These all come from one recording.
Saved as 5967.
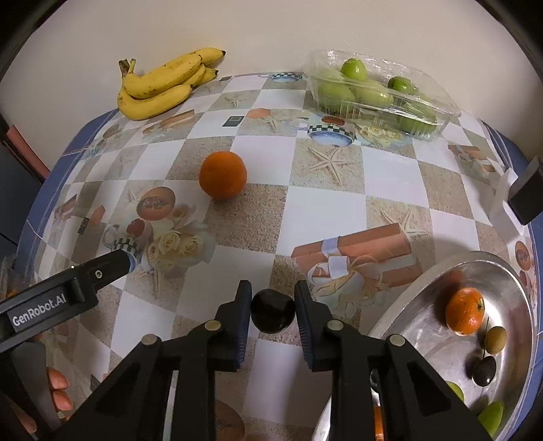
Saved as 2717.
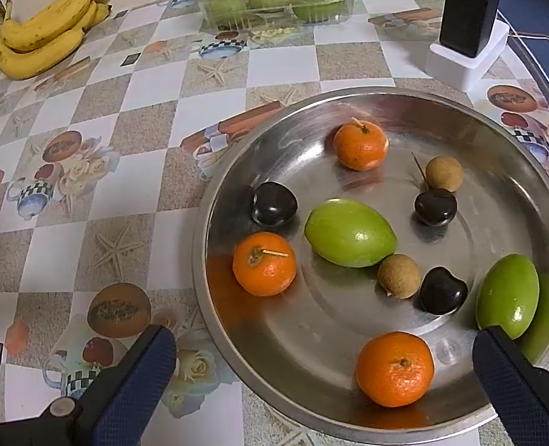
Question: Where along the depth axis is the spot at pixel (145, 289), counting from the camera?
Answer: about 24.5 centimetres

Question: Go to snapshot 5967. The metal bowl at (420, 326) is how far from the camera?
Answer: about 11.2 centimetres

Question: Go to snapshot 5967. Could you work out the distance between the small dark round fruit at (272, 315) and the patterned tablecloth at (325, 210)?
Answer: about 9.2 centimetres

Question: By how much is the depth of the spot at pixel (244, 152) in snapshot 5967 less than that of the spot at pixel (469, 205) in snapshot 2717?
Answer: 3.4 centimetres

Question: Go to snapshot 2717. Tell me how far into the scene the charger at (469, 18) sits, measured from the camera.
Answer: about 24.2 centimetres

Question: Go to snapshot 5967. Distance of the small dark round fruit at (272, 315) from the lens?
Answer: about 11.5 centimetres

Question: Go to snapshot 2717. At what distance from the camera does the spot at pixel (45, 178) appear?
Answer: about 32.0 centimetres

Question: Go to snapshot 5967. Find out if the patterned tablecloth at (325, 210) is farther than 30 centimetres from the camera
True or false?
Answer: false

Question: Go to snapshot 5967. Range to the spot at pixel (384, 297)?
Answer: about 12.8 centimetres

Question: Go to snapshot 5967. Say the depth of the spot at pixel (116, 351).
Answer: about 13.0 centimetres

